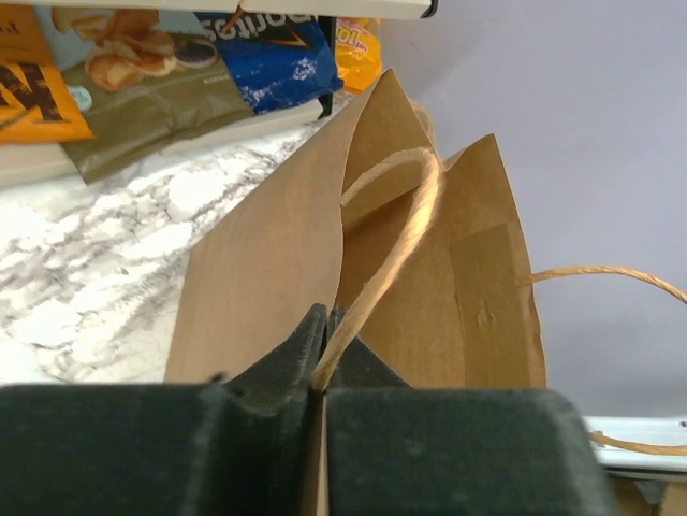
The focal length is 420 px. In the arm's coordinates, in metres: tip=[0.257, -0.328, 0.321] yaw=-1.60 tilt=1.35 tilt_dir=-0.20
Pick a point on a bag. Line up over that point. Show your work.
Bag: pixel (39, 112)
Spot straight below the gripper: (134, 395)
Offset right in the picture ~ -0.126 m
Offset up in the picture ~ 0.203 m
Picture right, in the arm's axes = (cos(yaw), sin(yaw)) = (cos(-1.60), sin(-1.60)) = (-0.029, -1.000)
Picture up, in the arm's axes = (-sin(yaw), cos(yaw)) = (1.000, -0.029)
Move = offset right * picture right + offset up * picture up = -0.126 * (-0.029, -1.000) + 0.203 * (1.000, -0.029) = (0.207, 0.120) m
Target = tip + move = (0.257, -0.328) + (0.207, 0.120) = (0.464, -0.208) m
Length of the move = sqrt(0.207**2 + 0.120**2) = 0.239 m
Lined up before moving (within 0.02 m)? 0.239 >= 0.02, so no
